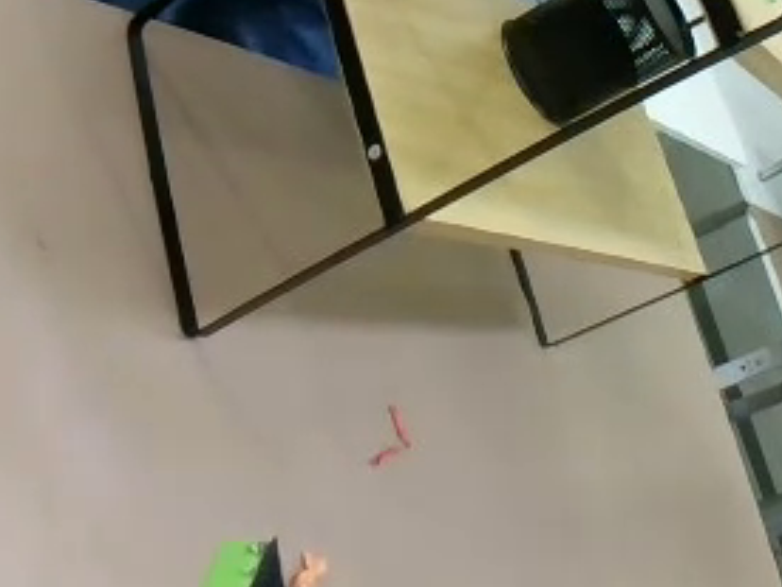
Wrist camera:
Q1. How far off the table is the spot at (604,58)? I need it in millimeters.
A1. About 211 mm

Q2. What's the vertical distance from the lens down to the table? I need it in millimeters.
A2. About 410 mm

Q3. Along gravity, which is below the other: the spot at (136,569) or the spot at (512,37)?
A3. The spot at (136,569)

